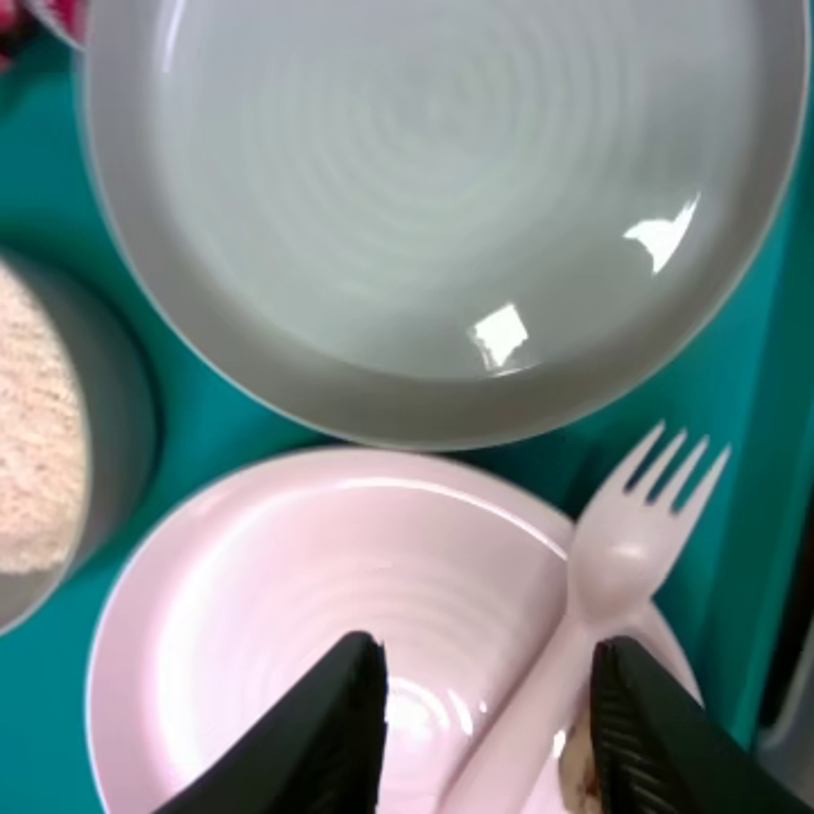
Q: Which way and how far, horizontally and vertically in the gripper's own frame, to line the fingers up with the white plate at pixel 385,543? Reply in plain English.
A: In the gripper's own frame, pointing the fingers straight at the white plate at pixel 385,543 calls for a shift of 31 mm to the left and 59 mm down.
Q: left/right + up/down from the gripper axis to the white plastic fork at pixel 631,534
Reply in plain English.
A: Aligning the claw with the white plastic fork at pixel 631,534 in the gripper's frame takes 36 mm to the right and 36 mm down.
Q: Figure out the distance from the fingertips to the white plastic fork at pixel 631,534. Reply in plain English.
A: The fingertips are 98 mm from the white plastic fork at pixel 631,534.
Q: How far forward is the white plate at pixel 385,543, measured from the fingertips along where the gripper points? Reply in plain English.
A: 112 mm in the pointing direction.
